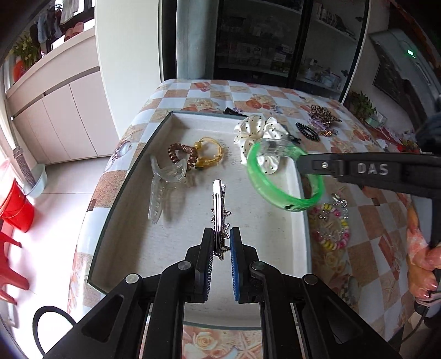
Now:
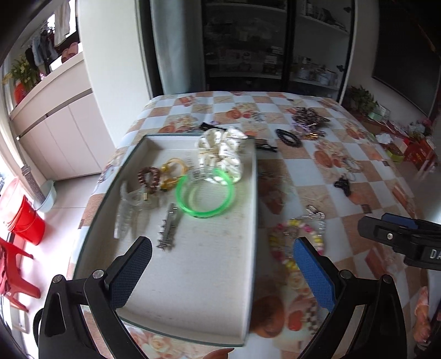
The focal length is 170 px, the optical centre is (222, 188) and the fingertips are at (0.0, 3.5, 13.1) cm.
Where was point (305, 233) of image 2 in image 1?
[334, 217]
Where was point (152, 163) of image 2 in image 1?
[179, 140]
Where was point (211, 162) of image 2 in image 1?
[249, 147]
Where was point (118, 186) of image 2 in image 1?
[145, 162]
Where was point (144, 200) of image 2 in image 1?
[183, 176]
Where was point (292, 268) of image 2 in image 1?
[328, 248]
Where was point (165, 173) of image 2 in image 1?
[198, 151]
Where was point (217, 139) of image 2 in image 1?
[259, 126]
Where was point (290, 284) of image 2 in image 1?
[327, 263]
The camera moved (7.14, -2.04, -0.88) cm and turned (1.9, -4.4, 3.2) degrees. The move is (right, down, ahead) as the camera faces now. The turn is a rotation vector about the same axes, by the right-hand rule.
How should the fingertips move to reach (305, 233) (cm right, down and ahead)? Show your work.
Match in image 1: (334, 217)
Lens distortion: too large to triangulate
Depth ≈ 19.8 cm
Right of the camera ≈ 10.8 cm
Down from the camera ≈ 5.8 cm
From the fingertips = (right, down, depth) − fingertips = (10.8, 5.8, 19.8) − (0.0, 3.5, 13.1) = (10.8, 2.3, 6.7) cm
Between the fingers? no
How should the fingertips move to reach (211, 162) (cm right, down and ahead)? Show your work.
Match in image 1: (249, 147)
Lens distortion: small
With the camera's turn undone = (249, 147) rotated by (-1.9, 4.4, -3.2) degrees = (260, 151)
Disparity in x = 260 − 211 = 49 px
Pixels from centre = 260 − 222 = 38 px
Depth = (focal length × move right − pixels from centre × move ahead) / disparity = (170 × 7.14 − 38 × (-0.88)) / 49 = (1213.8 − (-33.44)) / 49 = 1247.24 / 49 = 25.5 cm
Right of the camera = (x − centre x) × depth / focal length = (211 − 222) × 25.5 / 170 = -1.6 cm
Down from the camera = (y − centre y) × depth / focal length = (162 − 188) × 25.5 / 170 = -3.9 cm
From the fingertips = (right, down, depth) − fingertips = (-1.6, -3.9, 25.5) − (0.0, 3.5, 13.1) = (-1.6, -7.4, 12.4) cm
Between the fingers? no
